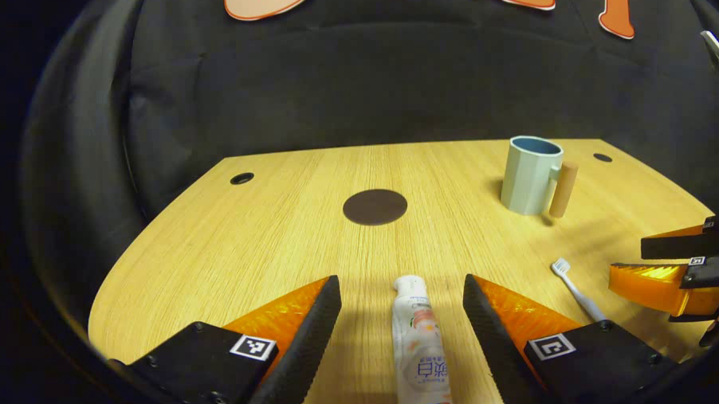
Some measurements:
Q: Give the pixel coordinates of the counter. Answer 'skip' if you can't see it.
A: 274,229
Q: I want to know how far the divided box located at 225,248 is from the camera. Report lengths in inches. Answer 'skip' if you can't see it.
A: skip
Q: If I'm looking through this camera, how far away is the spot at 265,211, in inches?
A: 14.0 inches
